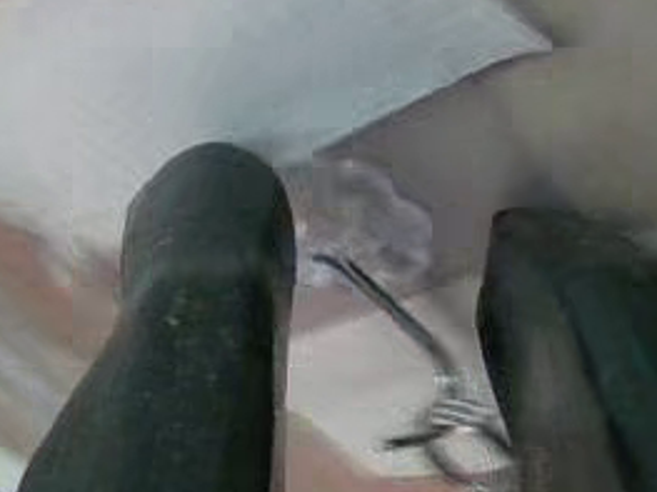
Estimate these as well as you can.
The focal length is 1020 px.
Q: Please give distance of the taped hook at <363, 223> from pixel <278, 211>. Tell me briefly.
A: That's roughly 0.6 in.
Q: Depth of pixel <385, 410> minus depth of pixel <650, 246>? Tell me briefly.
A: Looks like 1.7 in.
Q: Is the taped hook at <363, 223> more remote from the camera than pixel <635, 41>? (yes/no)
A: yes
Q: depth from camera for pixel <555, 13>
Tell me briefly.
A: 3.3 in, roughly.
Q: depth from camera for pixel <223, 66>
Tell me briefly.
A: That's 4.2 in.
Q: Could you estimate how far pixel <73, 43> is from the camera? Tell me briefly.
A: That's 4.6 in.
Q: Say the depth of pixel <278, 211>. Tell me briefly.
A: Roughly 4.1 in from the viewpoint.
